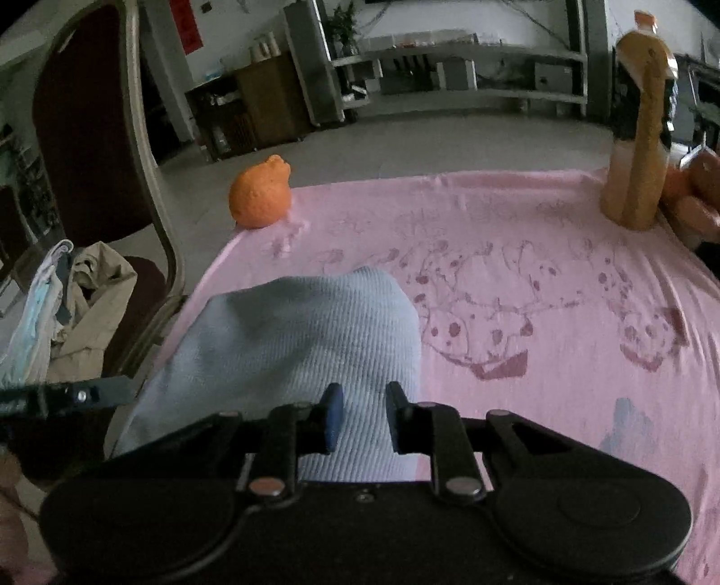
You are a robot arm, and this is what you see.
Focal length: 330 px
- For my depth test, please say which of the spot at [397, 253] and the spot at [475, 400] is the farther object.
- the spot at [397, 253]
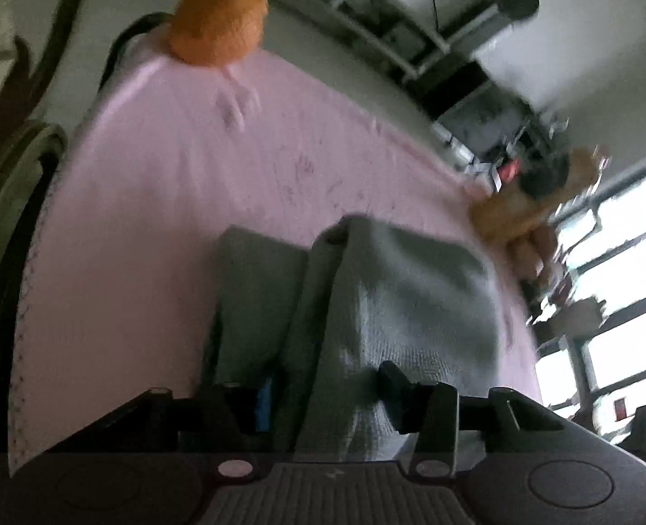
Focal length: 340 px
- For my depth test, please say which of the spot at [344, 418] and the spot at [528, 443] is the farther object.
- the spot at [344, 418]
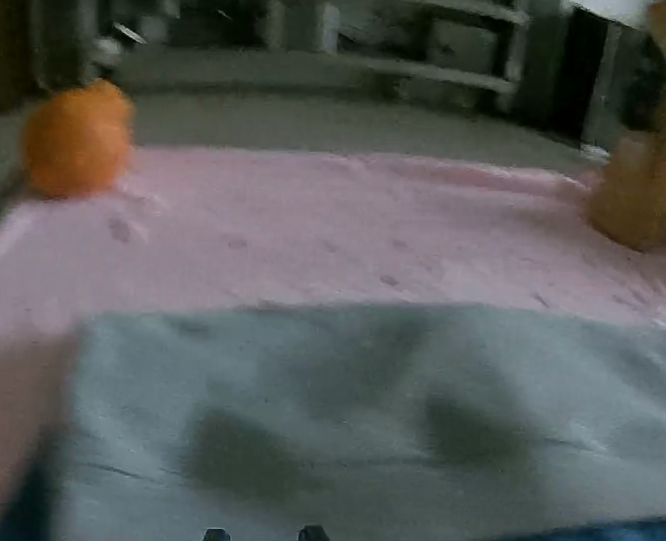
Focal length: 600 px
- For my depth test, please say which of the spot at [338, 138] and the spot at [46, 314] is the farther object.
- the spot at [338, 138]
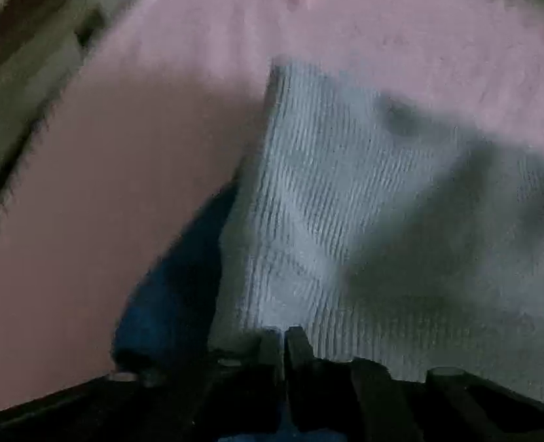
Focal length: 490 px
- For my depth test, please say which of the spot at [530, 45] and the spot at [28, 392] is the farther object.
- the spot at [530, 45]
